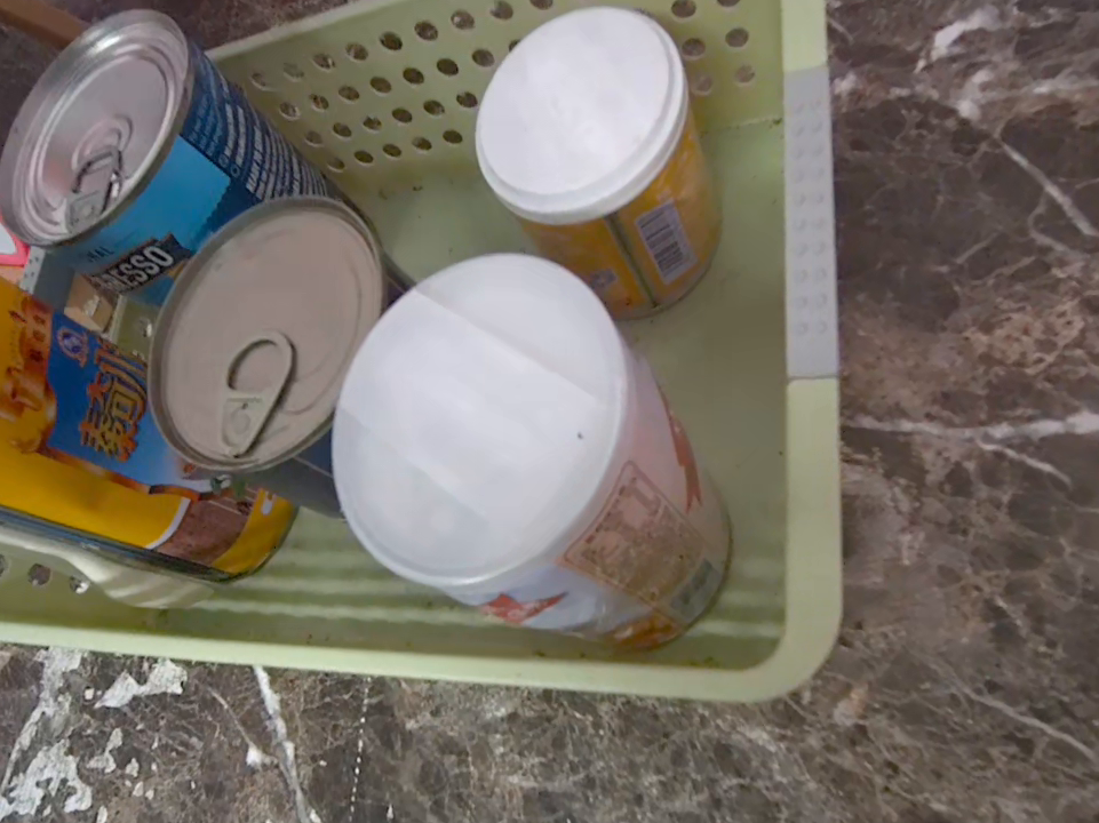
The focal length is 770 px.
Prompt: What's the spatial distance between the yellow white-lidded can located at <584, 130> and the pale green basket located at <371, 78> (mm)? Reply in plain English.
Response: The pale green basket located at <371, 78> lies at a distance from the yellow white-lidded can located at <584, 130> of about 116 mm.

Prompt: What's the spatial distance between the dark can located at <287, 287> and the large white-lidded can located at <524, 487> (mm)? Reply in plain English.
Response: The large white-lidded can located at <524, 487> lies at a distance from the dark can located at <287, 287> of about 97 mm.

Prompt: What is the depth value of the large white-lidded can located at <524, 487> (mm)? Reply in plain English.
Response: In camera coordinates, the large white-lidded can located at <524, 487> has a depth of 145 mm.

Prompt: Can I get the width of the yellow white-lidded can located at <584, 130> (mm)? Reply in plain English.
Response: The true width of the yellow white-lidded can located at <584, 130> is 62 mm.

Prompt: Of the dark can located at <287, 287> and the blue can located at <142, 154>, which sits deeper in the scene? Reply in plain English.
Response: Comparing the blue can located at <142, 154> and the dark can located at <287, 287>, the more distant object is the blue can.

